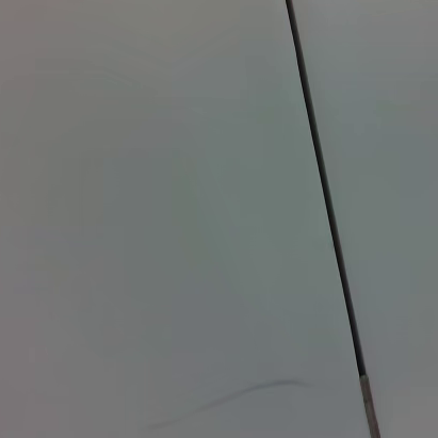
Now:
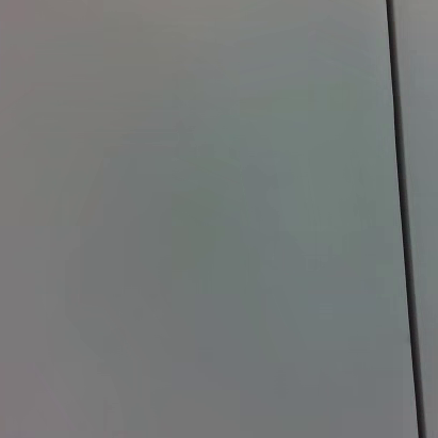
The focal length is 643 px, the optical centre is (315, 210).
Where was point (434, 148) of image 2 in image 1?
[333, 82]
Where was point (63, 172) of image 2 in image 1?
[13, 142]
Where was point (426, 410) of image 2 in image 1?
[353, 299]
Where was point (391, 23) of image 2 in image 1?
out of view
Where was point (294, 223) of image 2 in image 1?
[222, 161]
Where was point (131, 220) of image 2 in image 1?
[80, 176]
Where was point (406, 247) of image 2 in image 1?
[320, 169]
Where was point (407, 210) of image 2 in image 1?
[317, 137]
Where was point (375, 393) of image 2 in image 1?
[309, 291]
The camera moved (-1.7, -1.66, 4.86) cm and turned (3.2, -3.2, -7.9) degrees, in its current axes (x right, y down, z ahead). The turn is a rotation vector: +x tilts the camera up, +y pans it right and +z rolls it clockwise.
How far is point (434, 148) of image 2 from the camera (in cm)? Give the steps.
Same point in image 1: (333, 82)
Lens distortion: small
Corrected for the turn = (333, 82) rotated by (-3.2, 3.2, 7.9) degrees = (383, 125)
Disparity in x = 383 − 434 = -51 px
Pixels from centre = 383 − 315 = 68 px
Depth = (focal length × move right − pixels from centre × move ahead) / disparity = (643 × (-1.7) − 68 × 4.86) / (-51) = (-1093.1 − 330.48) / (-51) = -1423.58 / (-51) = 27.9 cm
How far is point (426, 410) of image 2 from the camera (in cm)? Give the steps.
Same point in image 1: (353, 299)
Lens distortion: small
Corrected for the turn = (353, 299) rotated by (-3.2, 3.2, 7.9) degrees = (374, 343)
Disparity in y = 343 − 410 = -67 px
Pixels from centre = 343 − 210 = 133 px
Depth = (focal length × move down − pixels from centre × move ahead) / disparity = (643 × (-1.66) − 133 × 4.86) / (-67) = (-1067.38 − 646.38) / (-67) = -1713.76 / (-67) = 25.6 cm
